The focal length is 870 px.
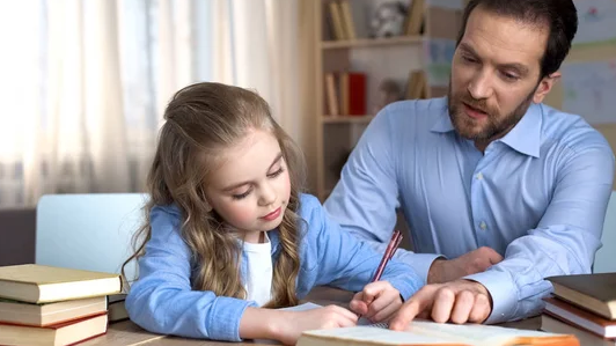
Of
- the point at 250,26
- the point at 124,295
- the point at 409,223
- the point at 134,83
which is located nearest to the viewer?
the point at 124,295

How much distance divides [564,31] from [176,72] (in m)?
2.33

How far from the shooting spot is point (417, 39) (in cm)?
456

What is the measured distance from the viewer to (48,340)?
3.67 ft

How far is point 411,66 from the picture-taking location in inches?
195

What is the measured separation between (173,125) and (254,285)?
290 millimetres

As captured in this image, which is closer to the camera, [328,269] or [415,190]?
[328,269]

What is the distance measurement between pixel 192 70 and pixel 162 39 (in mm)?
237

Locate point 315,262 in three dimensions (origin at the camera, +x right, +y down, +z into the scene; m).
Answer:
(0.01, 0.15, 1.48)

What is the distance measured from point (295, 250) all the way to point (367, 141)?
2.22ft

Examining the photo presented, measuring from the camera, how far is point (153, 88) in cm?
378

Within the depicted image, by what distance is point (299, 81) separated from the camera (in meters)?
4.99

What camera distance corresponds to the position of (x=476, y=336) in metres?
1.03

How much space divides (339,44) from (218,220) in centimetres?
358

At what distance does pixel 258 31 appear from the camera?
177 inches

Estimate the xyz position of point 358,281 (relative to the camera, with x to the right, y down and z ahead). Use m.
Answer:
(0.09, 0.19, 1.52)

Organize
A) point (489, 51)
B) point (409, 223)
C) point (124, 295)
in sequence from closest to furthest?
point (124, 295)
point (489, 51)
point (409, 223)

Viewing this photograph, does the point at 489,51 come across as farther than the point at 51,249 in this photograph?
No

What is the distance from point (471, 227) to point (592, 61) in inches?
101

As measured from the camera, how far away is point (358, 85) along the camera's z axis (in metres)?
4.95

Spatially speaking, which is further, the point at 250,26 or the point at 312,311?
the point at 250,26

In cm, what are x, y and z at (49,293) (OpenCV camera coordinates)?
(-33, 15, 112)

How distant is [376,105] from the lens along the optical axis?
4.98 metres
